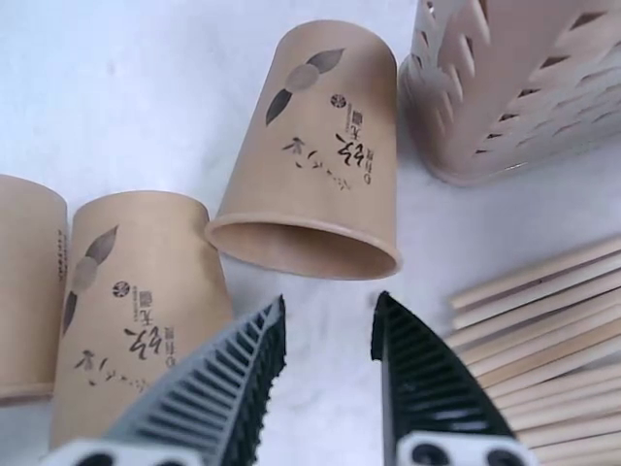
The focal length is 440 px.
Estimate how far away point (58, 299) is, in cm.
17.6
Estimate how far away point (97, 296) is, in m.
0.145
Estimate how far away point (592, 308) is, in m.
0.182
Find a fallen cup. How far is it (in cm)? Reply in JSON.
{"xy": [310, 165], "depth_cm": 13.9}
